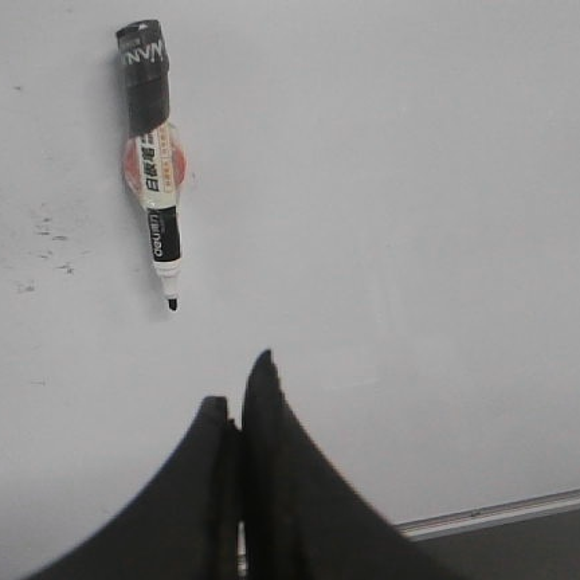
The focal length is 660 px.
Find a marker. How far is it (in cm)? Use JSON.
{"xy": [153, 161], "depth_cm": 30.2}
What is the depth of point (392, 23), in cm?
31.8
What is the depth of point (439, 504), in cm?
45.6
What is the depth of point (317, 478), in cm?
9.0
